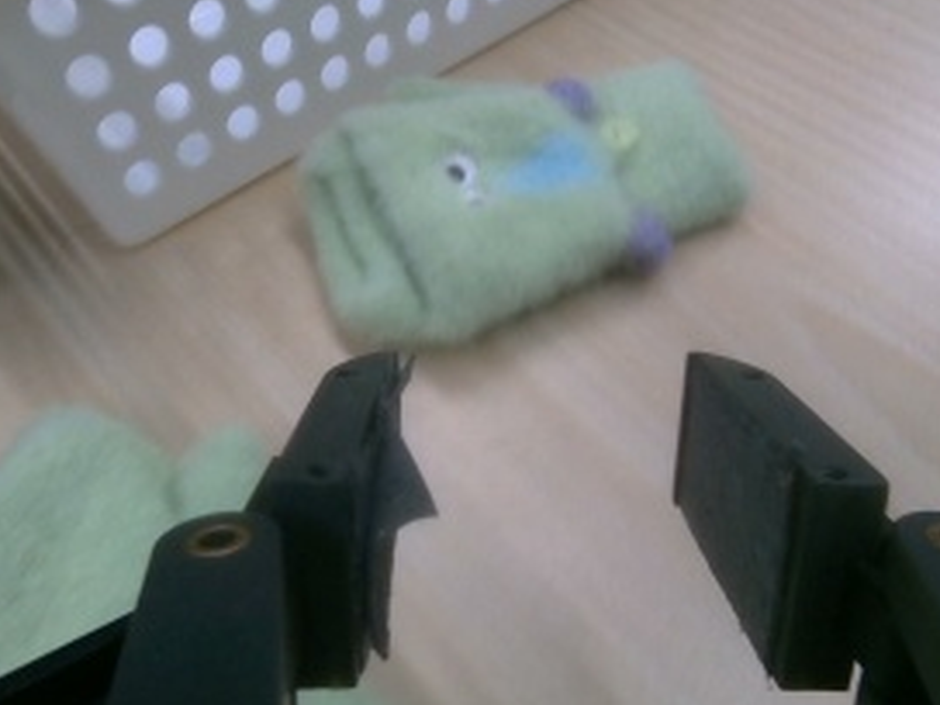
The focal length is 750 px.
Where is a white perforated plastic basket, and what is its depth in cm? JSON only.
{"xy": [171, 57], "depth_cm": 17.3}
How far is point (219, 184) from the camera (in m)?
0.210
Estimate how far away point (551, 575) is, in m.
0.157
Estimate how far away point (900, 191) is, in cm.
21.1
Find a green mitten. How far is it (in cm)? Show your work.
Position in the image: (492, 191)
Opposite edges: (318, 254), (710, 109)
Size in pixels = √((710 - 318)² + (254 - 109)²) = 418 px
Real size ≈ 11.3 cm
Depth = focal length × real size / size in pixels = 750 × 11.3 / 418 = 20.3 cm
